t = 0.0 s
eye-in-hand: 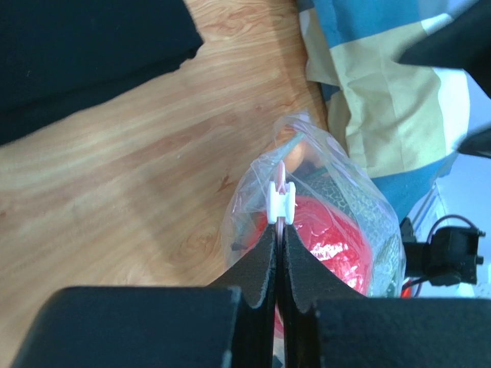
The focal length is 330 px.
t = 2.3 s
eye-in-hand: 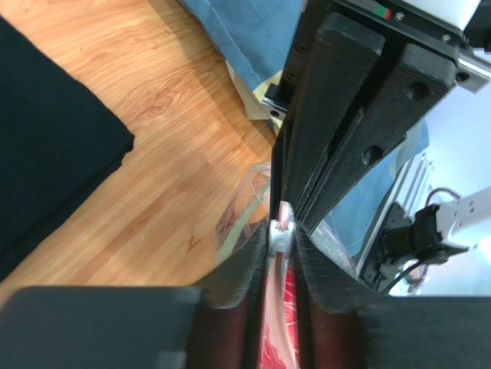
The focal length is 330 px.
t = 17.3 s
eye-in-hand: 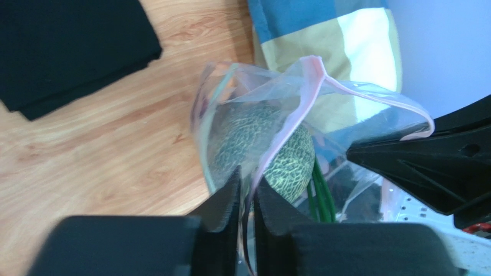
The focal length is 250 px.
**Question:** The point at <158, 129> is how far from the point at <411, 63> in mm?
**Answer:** 573 mm

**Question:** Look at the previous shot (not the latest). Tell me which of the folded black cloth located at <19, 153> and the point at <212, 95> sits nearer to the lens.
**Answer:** The folded black cloth located at <19, 153>

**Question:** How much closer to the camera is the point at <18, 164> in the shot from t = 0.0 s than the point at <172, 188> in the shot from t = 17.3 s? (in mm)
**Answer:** 166 mm

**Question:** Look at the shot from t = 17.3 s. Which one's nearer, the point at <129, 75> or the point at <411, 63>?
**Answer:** The point at <129, 75>

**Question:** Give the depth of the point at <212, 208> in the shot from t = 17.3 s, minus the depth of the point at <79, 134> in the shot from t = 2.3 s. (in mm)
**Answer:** -301 mm

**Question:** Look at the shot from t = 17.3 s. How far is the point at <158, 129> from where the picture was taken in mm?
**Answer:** 412 mm

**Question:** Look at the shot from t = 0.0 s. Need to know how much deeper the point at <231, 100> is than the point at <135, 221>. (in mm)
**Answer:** 88 mm

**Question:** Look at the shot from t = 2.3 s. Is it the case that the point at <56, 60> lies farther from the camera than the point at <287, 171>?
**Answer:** Yes

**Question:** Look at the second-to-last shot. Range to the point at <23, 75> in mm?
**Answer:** 385 mm

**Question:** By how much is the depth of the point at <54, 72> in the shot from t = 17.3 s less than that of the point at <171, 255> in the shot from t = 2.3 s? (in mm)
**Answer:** 83 mm

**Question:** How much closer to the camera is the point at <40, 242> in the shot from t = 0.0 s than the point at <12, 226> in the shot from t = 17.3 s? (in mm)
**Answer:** 59 mm

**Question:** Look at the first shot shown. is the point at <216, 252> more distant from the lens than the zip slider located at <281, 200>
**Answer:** Yes

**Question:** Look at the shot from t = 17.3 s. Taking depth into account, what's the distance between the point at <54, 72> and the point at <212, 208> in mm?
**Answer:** 367 mm

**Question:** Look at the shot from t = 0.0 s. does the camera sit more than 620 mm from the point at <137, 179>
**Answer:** No

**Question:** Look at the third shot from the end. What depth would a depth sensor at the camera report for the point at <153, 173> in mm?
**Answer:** 317 mm

